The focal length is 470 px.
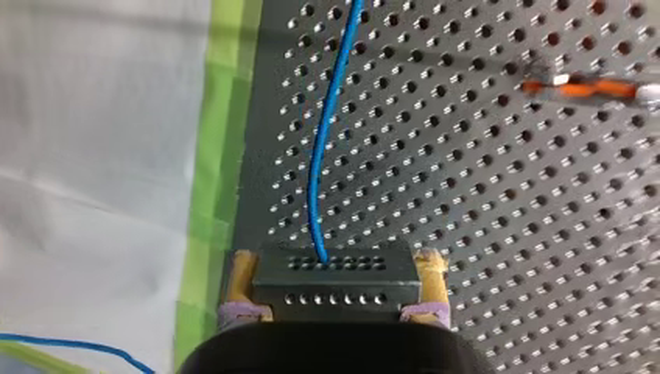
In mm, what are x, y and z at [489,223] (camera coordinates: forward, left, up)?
(330, -111, -17)

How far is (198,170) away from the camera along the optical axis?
0.393 meters

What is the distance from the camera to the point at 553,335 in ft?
1.113

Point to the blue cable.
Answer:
(319, 155)

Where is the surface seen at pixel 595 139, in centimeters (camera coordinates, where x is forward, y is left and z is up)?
(29.5, -16.5, 3.8)

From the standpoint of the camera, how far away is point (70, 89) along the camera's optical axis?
418 mm

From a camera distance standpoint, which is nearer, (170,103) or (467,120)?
(467,120)

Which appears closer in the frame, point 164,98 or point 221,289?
point 164,98

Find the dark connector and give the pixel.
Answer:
(332, 273)

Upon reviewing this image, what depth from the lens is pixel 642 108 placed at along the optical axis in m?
0.283

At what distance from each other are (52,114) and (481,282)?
0.403 m

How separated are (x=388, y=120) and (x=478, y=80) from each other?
65 mm

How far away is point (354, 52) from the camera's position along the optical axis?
32.5 centimetres

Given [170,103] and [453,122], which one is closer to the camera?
[453,122]

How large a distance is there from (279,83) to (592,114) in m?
0.211

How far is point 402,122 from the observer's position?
32.9cm

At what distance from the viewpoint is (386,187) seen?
34.6 cm

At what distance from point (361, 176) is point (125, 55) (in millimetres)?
221

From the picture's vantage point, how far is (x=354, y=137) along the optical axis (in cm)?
34.3
